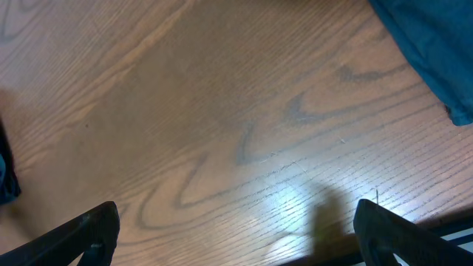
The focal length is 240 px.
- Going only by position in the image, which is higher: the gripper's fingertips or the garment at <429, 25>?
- the garment at <429, 25>
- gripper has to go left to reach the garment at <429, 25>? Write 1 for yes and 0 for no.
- 0
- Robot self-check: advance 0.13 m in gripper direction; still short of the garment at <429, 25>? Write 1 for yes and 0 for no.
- 1
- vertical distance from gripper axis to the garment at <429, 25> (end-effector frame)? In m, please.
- 0.069 m up
